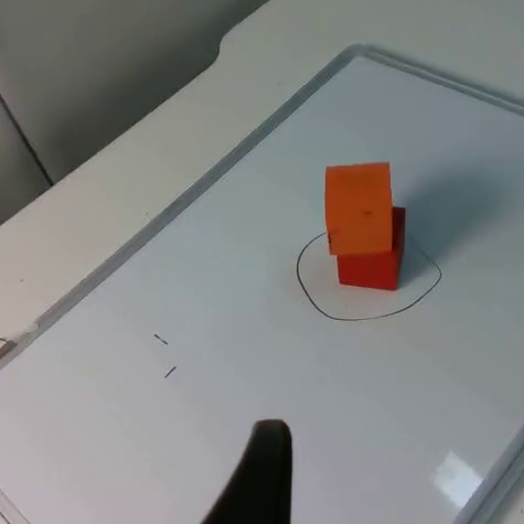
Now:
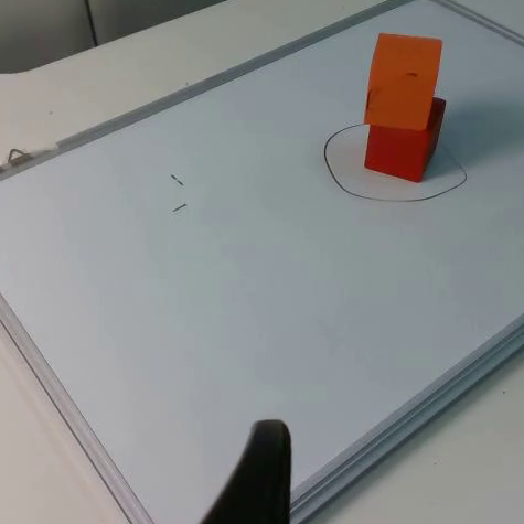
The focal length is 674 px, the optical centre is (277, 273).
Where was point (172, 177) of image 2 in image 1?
[156, 337]
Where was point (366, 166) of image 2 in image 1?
[341, 282]
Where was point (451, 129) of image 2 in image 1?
[417, 216]
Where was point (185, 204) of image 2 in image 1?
[175, 367]
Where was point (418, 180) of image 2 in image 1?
[395, 288]
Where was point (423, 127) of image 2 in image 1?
[388, 249]
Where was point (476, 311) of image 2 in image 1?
[479, 433]
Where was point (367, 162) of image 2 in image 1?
[342, 280]
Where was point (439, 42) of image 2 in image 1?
[386, 166]
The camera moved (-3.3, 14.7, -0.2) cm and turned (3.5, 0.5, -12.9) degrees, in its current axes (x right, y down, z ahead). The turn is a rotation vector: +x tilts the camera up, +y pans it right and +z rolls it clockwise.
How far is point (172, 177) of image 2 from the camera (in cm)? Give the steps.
Match in image 1: (156, 337)
Lens distortion: small
Corrected for the turn = (156, 337) rotated by (-3.5, -0.5, 12.9) degrees = (133, 349)
Disparity in y = 349 − 177 = 172 px
Pixels from centre = 349 − 273 = 76 px
Depth = (focal length × move down − pixels from centre × move ahead) / disparity = (674 × 14.7 − 76 × (-0.2)) / 172 = (9907.8 − (-15.2)) / 172 = 9923 / 172 = 57.7 cm
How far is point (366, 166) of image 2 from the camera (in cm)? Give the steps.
Match in image 1: (341, 282)
Lens distortion: small
Corrected for the turn = (341, 282) rotated by (-3.5, -0.5, 12.9) degrees = (327, 336)
Disparity in y = 336 − 166 = 170 px
Pixels from centre = 336 − 273 = 63 px
Depth = (focal length × move down − pixels from centre × move ahead) / disparity = (674 × 14.7 − 63 × (-0.2)) / 170 = (9907.8 − (-12.6)) / 170 = 9920.4 / 170 = 58.4 cm
